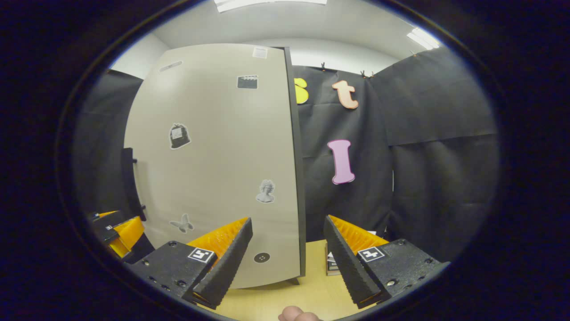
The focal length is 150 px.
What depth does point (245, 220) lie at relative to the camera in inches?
5.41

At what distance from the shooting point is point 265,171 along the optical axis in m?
0.249

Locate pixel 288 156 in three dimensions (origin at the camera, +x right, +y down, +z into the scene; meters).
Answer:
(0.004, -0.016, 0.265)

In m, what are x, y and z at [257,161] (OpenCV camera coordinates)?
(-0.050, -0.005, 0.245)

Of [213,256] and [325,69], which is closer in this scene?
[213,256]

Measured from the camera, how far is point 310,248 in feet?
1.808

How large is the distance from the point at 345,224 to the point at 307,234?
68.0 centimetres

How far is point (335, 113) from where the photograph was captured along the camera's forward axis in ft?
2.684

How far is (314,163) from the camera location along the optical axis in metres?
0.760

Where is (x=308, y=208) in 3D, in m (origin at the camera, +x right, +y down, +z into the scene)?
(0.117, 0.264, 0.703)

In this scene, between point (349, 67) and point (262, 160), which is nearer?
point (262, 160)

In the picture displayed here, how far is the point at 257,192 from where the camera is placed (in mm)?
244

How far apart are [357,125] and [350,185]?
1.419 ft

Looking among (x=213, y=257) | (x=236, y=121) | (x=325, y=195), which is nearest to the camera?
(x=213, y=257)

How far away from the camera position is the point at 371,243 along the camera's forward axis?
7.5cm

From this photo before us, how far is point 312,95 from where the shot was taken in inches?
33.02

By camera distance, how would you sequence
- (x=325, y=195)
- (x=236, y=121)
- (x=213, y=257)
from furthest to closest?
(x=325, y=195)
(x=236, y=121)
(x=213, y=257)

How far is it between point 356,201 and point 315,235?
0.314 metres

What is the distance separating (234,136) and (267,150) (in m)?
0.066

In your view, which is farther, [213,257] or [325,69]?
[325,69]

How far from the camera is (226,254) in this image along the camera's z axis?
7.2cm

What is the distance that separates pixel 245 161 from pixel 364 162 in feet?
2.501

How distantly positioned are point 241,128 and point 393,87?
3.612 ft
